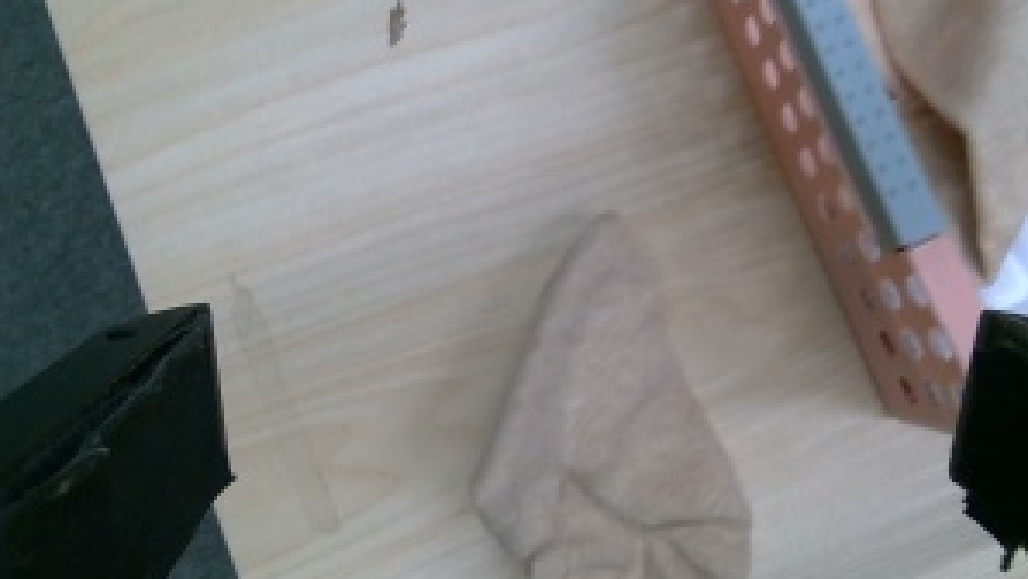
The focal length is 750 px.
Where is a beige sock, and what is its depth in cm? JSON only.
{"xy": [608, 498], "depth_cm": 24.3}
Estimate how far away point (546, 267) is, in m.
0.250
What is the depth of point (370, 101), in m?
0.255
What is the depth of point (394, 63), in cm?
25.6
